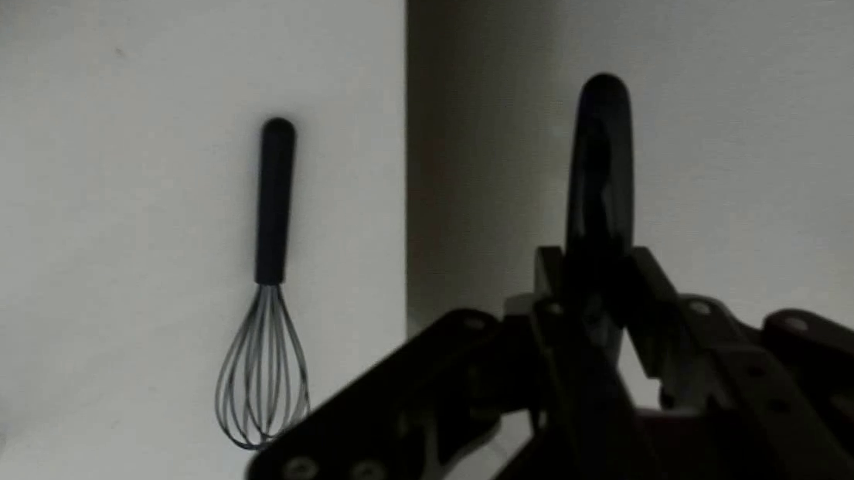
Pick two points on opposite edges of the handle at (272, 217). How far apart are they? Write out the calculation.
True size ≈ 13.0 cm
Endpoints: (267, 284), (280, 117)
Size in the image = sqrt((280 - 267)^2 + (284 - 117)^2) = 168 px
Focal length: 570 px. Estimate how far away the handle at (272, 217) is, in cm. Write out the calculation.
Distance = focal length * true size / size in the image = 570 * 13.0 / 168 = 44.1 cm
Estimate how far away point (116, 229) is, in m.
0.383
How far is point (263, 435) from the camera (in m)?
0.481
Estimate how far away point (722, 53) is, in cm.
47.0
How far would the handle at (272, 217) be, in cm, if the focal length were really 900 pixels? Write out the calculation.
Distance = focal length * true size / size in the image = 900 * 13.0 / 168 = 69.6 cm
